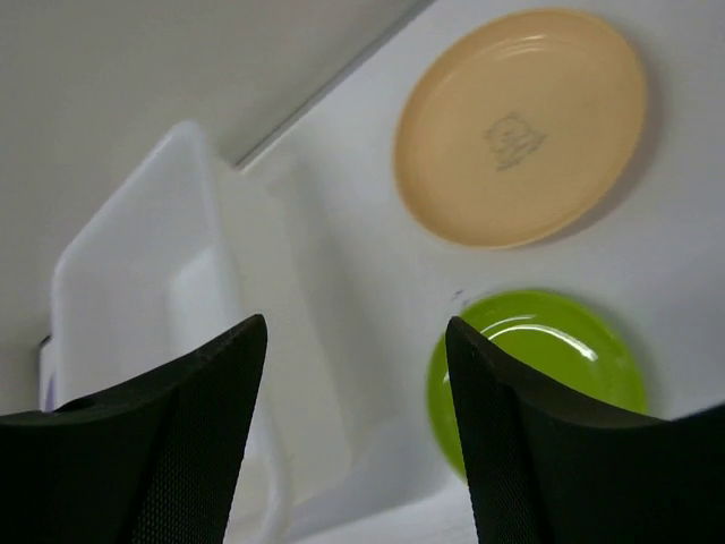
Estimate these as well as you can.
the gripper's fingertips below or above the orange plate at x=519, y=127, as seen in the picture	below
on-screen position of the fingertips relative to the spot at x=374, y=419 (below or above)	above
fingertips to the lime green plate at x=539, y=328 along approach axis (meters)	0.09
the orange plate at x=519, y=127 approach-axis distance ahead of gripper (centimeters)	24
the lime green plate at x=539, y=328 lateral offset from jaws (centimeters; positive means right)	13
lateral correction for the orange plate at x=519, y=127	right
